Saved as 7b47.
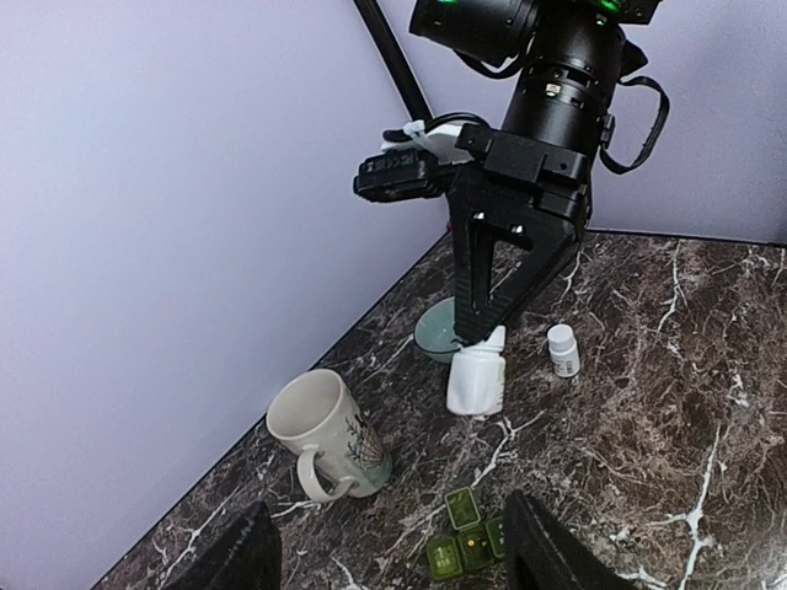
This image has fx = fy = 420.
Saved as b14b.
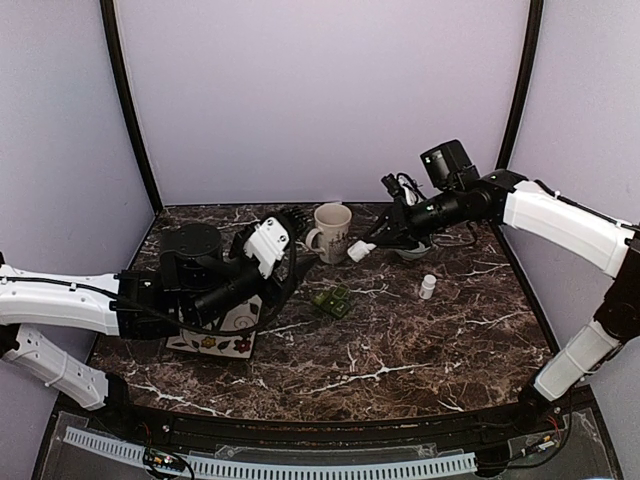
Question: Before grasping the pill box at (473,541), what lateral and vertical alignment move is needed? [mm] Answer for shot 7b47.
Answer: right: 80 and down: 254

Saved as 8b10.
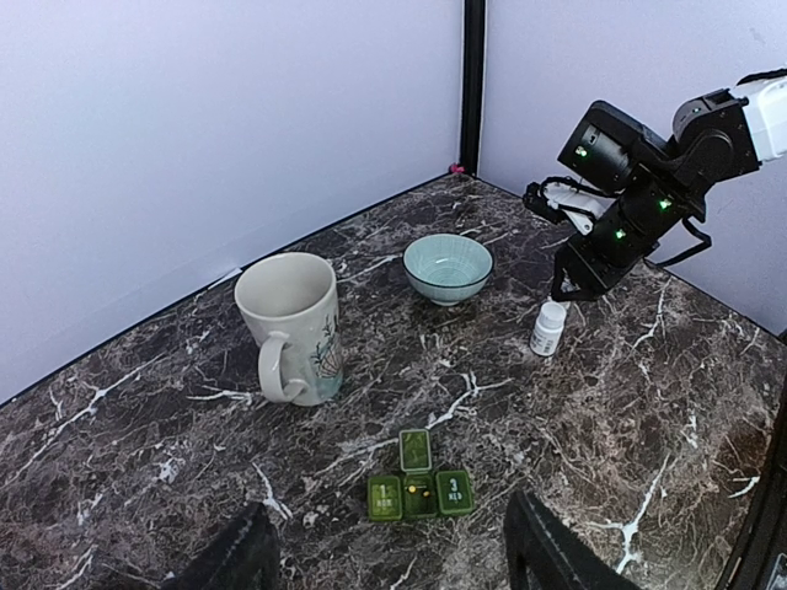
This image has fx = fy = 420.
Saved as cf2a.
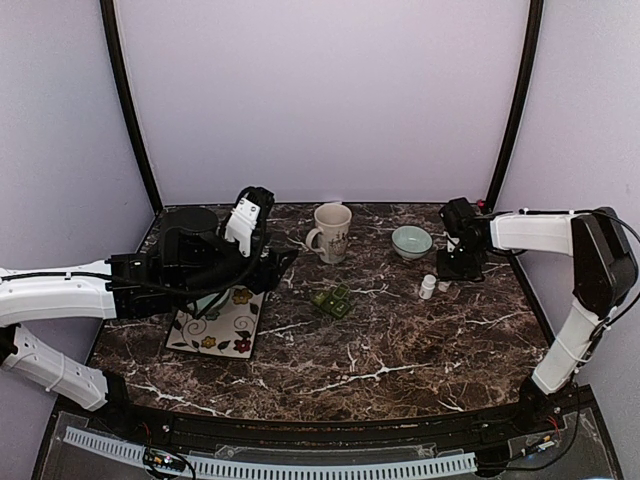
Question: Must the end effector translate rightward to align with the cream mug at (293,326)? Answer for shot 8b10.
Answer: no

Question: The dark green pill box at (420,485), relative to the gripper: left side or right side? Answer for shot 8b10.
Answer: right

